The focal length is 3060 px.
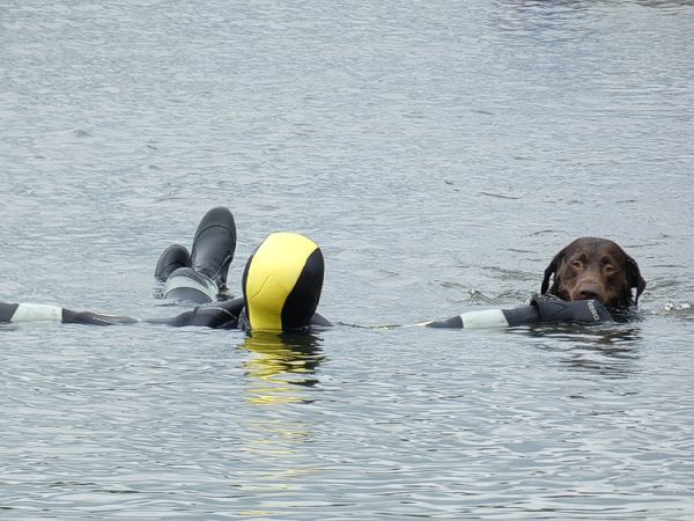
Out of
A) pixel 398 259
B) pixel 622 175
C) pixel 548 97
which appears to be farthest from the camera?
pixel 548 97

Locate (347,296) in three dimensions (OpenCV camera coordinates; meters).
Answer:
(0.00, 0.25, 20.59)

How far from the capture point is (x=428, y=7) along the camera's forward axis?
50812 millimetres

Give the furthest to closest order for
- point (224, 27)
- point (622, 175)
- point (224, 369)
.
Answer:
point (224, 27)
point (622, 175)
point (224, 369)

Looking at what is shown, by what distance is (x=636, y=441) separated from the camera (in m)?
12.5

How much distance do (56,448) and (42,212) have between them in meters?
13.5

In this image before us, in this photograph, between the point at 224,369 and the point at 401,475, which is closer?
the point at 401,475

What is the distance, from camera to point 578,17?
48.7 m

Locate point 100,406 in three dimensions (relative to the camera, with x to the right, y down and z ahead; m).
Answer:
(-1.08, 0.64, 13.44)

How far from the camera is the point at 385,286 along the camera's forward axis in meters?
21.4

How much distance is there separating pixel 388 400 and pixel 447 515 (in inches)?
140

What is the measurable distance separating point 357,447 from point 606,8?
38709 millimetres

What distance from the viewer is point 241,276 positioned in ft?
71.2

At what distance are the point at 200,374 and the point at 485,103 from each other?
2173 centimetres

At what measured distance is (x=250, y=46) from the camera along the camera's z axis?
143 feet

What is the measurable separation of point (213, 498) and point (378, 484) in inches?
29.3

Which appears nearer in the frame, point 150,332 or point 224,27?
point 150,332

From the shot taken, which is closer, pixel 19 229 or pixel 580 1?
pixel 19 229

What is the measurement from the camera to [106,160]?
30141mm

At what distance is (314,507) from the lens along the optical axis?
10.6 m

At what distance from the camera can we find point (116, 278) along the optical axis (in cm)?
2111

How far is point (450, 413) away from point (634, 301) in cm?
661

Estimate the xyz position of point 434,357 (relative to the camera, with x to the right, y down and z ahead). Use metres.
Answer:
(0.46, 0.51, 16.11)
